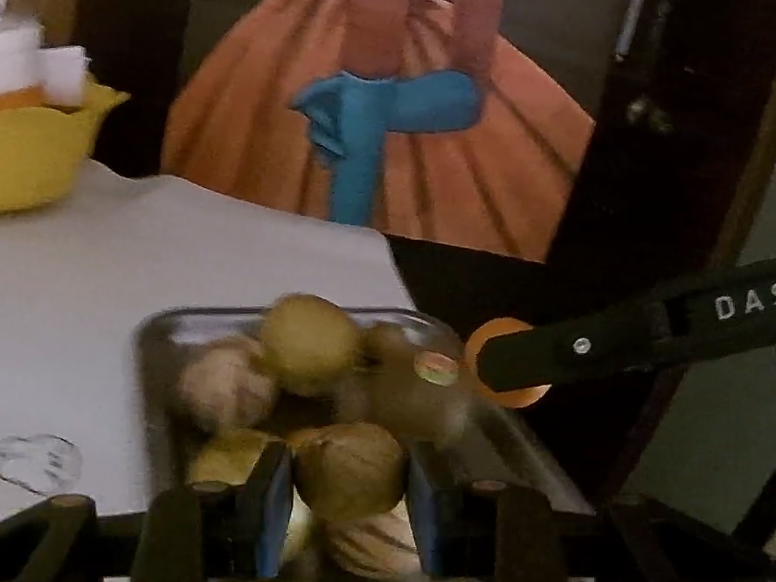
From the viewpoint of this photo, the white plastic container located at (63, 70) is 50.9 centimetres away.
